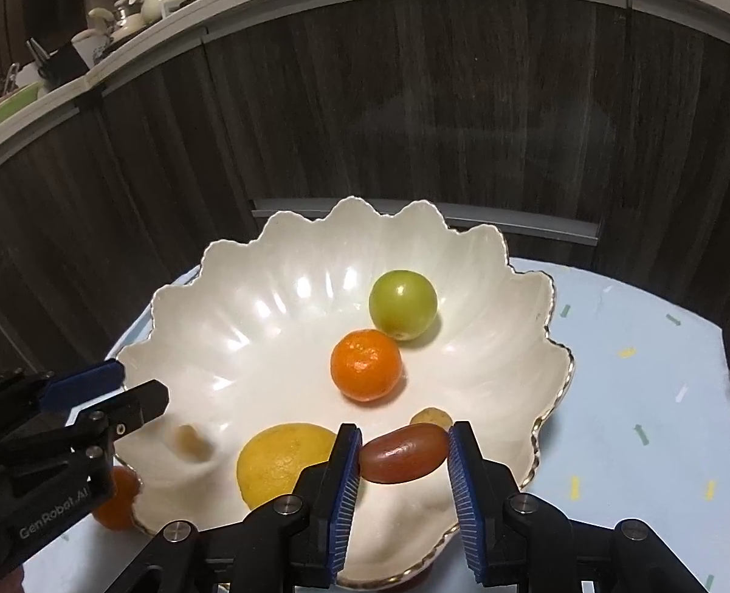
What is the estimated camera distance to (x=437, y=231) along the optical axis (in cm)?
28.1

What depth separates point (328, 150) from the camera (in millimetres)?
537

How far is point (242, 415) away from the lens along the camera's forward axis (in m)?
0.245

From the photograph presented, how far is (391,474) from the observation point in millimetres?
107

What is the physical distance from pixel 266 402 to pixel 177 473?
8.3 centimetres

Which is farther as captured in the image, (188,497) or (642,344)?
(642,344)

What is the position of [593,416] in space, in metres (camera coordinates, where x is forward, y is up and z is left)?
(0.200, -0.075, -0.146)

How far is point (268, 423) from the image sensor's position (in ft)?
0.776

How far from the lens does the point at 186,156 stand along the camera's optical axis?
633 mm

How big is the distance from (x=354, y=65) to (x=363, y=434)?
44.7 centimetres

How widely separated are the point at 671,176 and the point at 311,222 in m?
0.446

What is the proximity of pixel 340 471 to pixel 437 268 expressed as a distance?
0.214m

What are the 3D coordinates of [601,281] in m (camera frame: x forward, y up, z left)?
(0.286, 0.019, -0.208)

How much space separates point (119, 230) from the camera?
2.489 ft

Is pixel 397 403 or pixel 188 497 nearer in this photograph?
pixel 188 497

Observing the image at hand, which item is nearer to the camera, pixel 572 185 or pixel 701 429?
pixel 701 429

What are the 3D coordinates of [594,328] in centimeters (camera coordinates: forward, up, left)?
(25.1, -2.1, -17.7)

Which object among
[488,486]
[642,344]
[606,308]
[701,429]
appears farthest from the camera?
[606,308]

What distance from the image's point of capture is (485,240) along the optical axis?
0.252 meters

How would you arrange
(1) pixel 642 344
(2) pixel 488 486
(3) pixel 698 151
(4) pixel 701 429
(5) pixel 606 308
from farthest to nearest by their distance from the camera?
(3) pixel 698 151 > (5) pixel 606 308 > (1) pixel 642 344 > (4) pixel 701 429 > (2) pixel 488 486

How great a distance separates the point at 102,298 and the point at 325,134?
646mm

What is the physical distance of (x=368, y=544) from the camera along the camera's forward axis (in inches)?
6.11

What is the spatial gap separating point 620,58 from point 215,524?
22.15 inches
